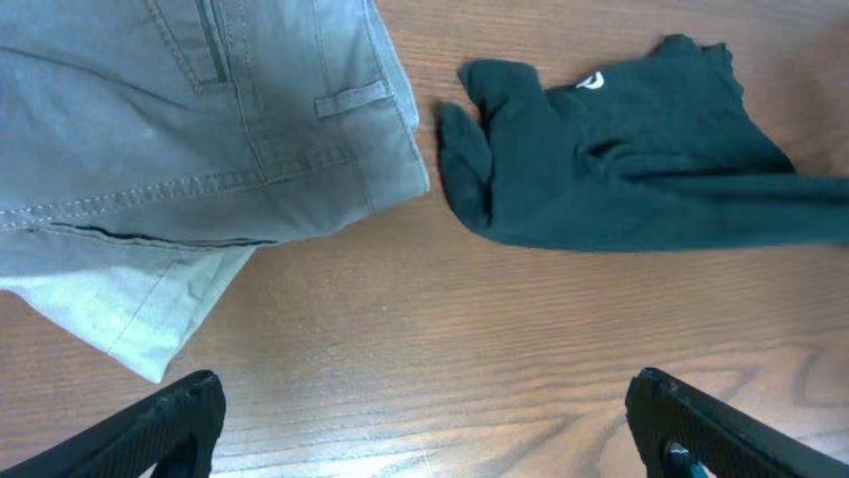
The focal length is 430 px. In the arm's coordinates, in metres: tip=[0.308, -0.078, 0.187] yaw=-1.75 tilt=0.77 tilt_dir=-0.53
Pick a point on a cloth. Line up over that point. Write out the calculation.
Cloth: at (624, 163)
Where the gripper would land: (329, 365)
Offset right in the picture ≈ 0.246 m
Offset up in the picture ≈ 0.173 m
Picture right, in the arm's axes = (cos(yaw), sin(yaw)) = (cos(-1.75), sin(-1.75)) = (-0.178, -0.984)
Picture up, in the arm's axes = (-sin(yaw), cos(yaw)) = (0.984, -0.178)
Move = offset right * picture right + offset up * picture up = 0.246 * (-0.178, -0.984) + 0.173 * (0.984, -0.178) = (0.126, -0.273) m
Target = tip + move = (0.308, -0.078) + (0.126, -0.273) = (0.434, -0.351) m
Distance to move = sqrt(0.126^2 + (-0.273)^2) = 0.301 m
Lined up to begin with (within 0.02 m)? 0.301 >= 0.02, so no
